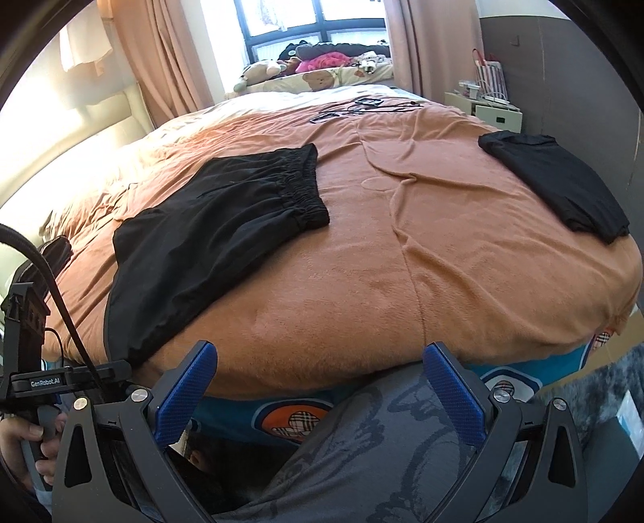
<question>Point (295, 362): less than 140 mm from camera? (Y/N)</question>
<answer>N</answer>
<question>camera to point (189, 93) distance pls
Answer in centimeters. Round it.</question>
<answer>129 cm</answer>
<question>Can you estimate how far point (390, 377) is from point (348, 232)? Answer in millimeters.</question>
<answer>166 mm</answer>
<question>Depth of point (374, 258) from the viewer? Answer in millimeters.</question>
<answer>257 mm</answer>
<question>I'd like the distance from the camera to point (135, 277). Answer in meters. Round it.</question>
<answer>0.27 m</answer>
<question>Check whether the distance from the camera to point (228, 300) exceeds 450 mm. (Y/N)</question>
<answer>N</answer>
